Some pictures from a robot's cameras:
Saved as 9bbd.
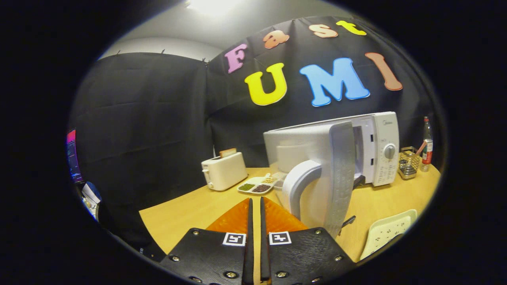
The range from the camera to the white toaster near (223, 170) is fifty-four centimetres.
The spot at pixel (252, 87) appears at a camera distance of seventy-eight centimetres.
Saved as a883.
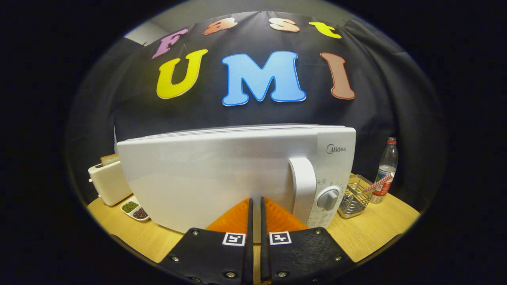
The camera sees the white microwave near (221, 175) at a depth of thirteen centimetres.
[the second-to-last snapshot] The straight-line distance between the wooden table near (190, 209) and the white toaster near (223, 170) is twenty-five centimetres.
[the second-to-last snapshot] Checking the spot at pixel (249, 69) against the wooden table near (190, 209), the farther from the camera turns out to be the spot at pixel (249, 69).
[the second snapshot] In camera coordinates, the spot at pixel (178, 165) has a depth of thirteen centimetres.
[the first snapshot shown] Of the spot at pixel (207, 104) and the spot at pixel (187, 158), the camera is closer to the spot at pixel (187, 158).
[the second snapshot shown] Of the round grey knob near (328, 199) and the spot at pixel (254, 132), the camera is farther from the round grey knob near (328, 199).
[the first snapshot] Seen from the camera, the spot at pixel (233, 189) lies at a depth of fifty-five centimetres.
